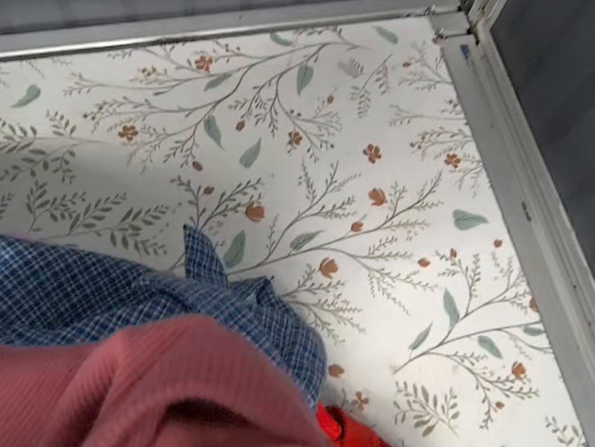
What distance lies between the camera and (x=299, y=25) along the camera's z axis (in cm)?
52.1

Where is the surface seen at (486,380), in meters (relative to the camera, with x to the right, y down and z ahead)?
(0.146, 0.111, 0.419)

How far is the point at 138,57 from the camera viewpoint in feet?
1.610

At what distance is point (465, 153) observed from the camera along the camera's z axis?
1.594 feet

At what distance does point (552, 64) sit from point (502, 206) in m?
0.146

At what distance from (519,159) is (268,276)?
0.268 m

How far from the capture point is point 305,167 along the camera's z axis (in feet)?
1.537

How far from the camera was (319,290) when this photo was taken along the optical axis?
43.3cm

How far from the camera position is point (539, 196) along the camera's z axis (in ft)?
1.714

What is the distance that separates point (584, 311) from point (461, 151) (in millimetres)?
177

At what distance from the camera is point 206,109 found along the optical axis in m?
0.480

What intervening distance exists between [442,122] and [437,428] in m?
0.247

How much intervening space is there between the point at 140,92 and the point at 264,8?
15.6 centimetres

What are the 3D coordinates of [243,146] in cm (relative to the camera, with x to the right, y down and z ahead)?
(-4.7, -6.5, 47.1)

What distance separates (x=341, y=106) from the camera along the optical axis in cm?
49.2

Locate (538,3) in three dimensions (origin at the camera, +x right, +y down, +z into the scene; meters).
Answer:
(0.235, -0.202, 0.504)

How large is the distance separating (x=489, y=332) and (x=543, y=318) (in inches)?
2.13

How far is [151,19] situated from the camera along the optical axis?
0.531 meters
